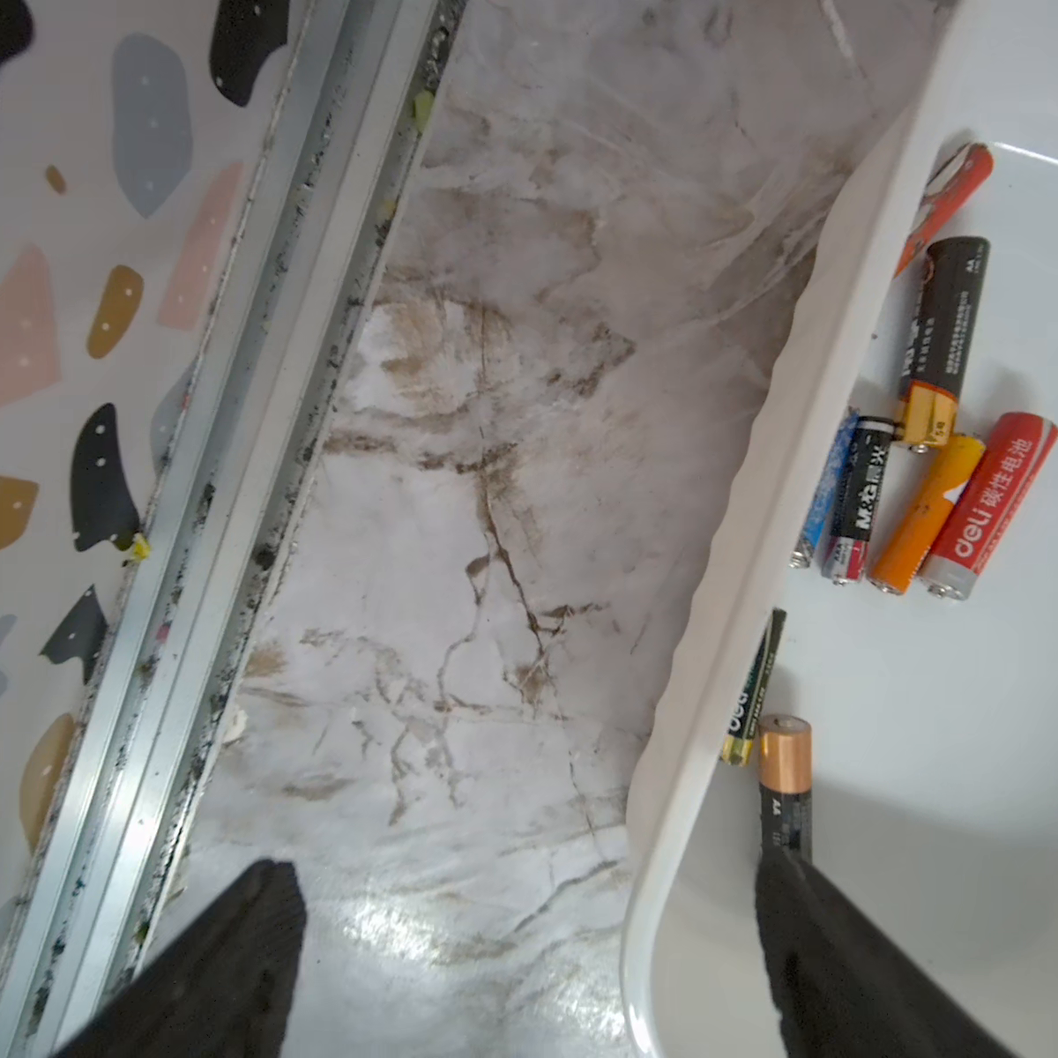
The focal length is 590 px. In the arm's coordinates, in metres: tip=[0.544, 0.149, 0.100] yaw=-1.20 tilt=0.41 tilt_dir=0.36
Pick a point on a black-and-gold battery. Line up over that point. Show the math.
Black-and-gold battery: pixel (783, 736)
Spot straight below the gripper: (528, 709)
Gap right in the picture ≈ 0.072 m
Gap up in the picture ≈ -0.002 m
Picture right, in the arm's axes = (cos(yaw), sin(yaw)) = (cos(-1.20), sin(-1.20)) = (0.362, -0.932)
Picture up, in the arm's axes = (-sin(yaw), cos(yaw)) = (0.932, 0.362)
Move = gap right × picture right + gap up × picture up = 0.072 × (0.362, -0.932) + (-0.002) × (0.932, 0.362) = (0.024, -0.068) m
Goal = tip + move = (0.544, 0.149) + (0.024, -0.068) = (0.568, 0.081) m
Length of the move = √(0.024² + (-0.068)²) = 0.072 m
Lined up before the move (within 0.02 m)? 0.072 ≥ 0.02, so no
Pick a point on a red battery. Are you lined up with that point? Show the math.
Red battery: pixel (1024, 435)
Spot straight below the gripper: (528, 709)
Gap right in the picture ≈ 0.134 m
Gap up in the picture ≈ 0.076 m
Picture right, in the arm's axes = (cos(yaw), sin(yaw)) = (cos(-1.20), sin(-1.20)) = (0.362, -0.932)
Picture up, in the arm's axes = (-sin(yaw), cos(yaw)) = (0.932, 0.362)
Move = gap right × picture right + gap up × picture up = 0.134 × (0.362, -0.932) + 0.076 × (0.932, 0.362) = (0.119, -0.097) m
Goal = tip + move = (0.544, 0.149) + (0.119, -0.097) = (0.663, 0.052) m
Length of the move = √(0.119² + (-0.097)²) = 0.154 m
Lined up (within 0.02 m)? 0.154 ≥ 0.02, so no
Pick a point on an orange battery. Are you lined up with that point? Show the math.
Orange battery: pixel (959, 457)
Spot straight below the gripper: (528, 709)
Gap right in the picture ≈ 0.119 m
Gap up in the picture ≈ 0.071 m
Picture right, in the arm's axes = (cos(yaw), sin(yaw)) = (cos(-1.20), sin(-1.20)) = (0.362, -0.932)
Picture up, in the arm's axes = (-sin(yaw), cos(yaw)) = (0.932, 0.362)
Move = gap right × picture right + gap up × picture up = 0.119 × (0.362, -0.932) + 0.071 × (0.932, 0.362) = (0.109, -0.085) m
Goal = tip + move = (0.544, 0.149) + (0.109, -0.085) = (0.653, 0.064) m
Length of the move = √(0.109² + (-0.085)²) = 0.138 m
Lined up (within 0.02 m)? 0.138 ≥ 0.02, so no
